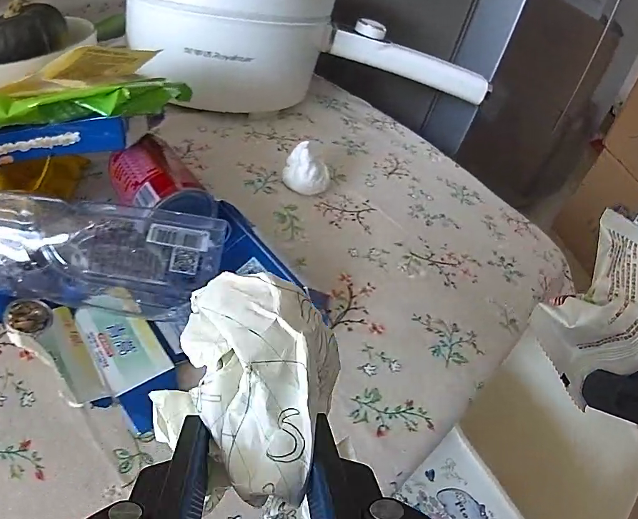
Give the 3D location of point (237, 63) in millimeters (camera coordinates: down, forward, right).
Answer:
(-189, 384, -71)

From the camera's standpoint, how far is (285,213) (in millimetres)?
347

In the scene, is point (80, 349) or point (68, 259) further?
point (80, 349)

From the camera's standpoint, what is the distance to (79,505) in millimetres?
157

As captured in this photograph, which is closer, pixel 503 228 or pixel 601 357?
pixel 601 357

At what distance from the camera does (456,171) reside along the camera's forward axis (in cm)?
49.4

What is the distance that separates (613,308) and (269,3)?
0.355 m

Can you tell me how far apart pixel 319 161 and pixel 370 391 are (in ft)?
0.642

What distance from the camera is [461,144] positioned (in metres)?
0.630

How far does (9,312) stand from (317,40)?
0.385 meters

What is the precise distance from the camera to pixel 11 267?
0.193m

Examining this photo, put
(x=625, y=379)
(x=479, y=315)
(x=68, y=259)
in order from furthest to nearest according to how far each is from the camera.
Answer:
(x=479, y=315) > (x=68, y=259) > (x=625, y=379)

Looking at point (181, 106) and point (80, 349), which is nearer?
point (80, 349)

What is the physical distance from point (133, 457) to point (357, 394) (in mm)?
130

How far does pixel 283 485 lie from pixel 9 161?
0.287 metres

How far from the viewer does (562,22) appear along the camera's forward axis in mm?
568

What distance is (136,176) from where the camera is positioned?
0.861 feet

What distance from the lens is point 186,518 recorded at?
7.2 cm

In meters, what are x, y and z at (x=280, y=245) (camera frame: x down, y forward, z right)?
(-0.010, 0.318, -0.028)

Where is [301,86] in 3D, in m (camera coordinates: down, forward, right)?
(-0.192, 0.461, -0.015)

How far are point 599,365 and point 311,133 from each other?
370 millimetres

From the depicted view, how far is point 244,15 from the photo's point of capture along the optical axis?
35.1cm

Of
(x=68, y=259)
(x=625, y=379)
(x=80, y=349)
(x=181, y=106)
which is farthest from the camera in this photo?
(x=181, y=106)
